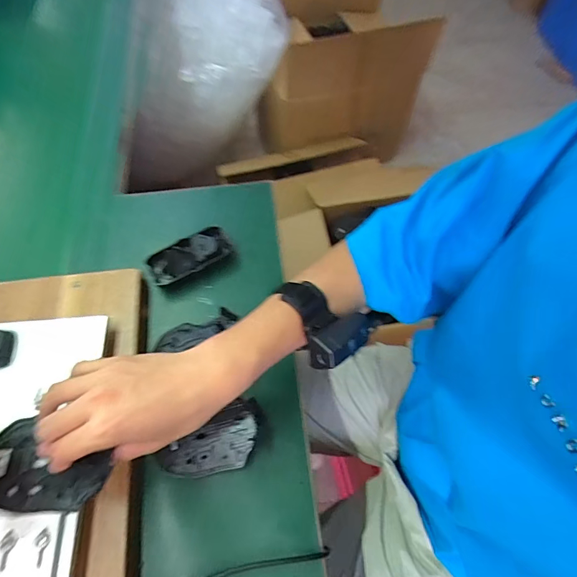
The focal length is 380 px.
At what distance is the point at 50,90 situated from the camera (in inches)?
39.74

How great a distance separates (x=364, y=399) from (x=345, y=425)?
5.8 centimetres

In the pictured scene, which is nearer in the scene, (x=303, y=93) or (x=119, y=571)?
(x=119, y=571)

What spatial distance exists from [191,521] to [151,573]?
5.5cm

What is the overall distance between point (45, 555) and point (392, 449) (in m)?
0.42

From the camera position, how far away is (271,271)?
533mm

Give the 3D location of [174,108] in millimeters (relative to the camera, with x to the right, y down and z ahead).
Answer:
(-334, -530, 1126)

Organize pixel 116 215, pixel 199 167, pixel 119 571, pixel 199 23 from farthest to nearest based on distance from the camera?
pixel 199 167
pixel 199 23
pixel 116 215
pixel 119 571

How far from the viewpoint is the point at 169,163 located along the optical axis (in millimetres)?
1370

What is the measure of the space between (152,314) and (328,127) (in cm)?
122.1

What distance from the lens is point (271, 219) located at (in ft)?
1.86

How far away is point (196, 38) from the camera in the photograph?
1098 mm

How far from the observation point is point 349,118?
1490 mm

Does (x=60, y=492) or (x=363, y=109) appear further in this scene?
(x=363, y=109)

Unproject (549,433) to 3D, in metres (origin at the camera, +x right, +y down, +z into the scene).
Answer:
(0.188, 0.105, 0.276)

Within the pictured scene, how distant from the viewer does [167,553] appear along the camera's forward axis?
0.38 metres

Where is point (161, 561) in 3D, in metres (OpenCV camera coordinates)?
(-0.126, 0.269, 0.377)

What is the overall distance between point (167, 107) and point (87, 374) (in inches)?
40.03

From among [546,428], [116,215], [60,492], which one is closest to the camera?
[546,428]

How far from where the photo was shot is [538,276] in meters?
0.28

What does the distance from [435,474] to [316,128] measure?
1287mm

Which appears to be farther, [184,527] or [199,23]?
[199,23]

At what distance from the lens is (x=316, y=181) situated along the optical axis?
1.22 metres
